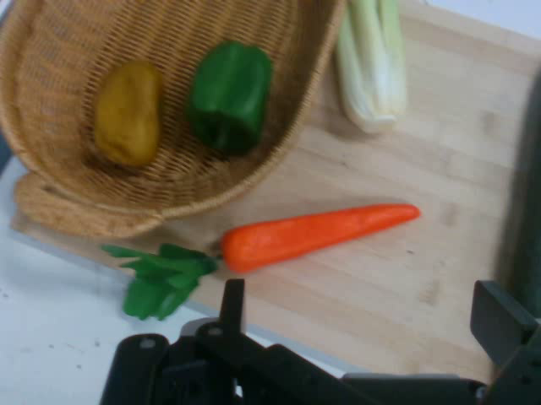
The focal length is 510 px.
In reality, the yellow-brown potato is 5 centimeters wide.
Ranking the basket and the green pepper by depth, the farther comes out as the green pepper.
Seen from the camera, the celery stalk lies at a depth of 45 centimeters.
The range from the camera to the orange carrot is 43 centimeters.
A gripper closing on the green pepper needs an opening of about 6 centimeters.
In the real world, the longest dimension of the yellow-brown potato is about 9 centimeters.
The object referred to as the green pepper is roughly 10 centimeters long.
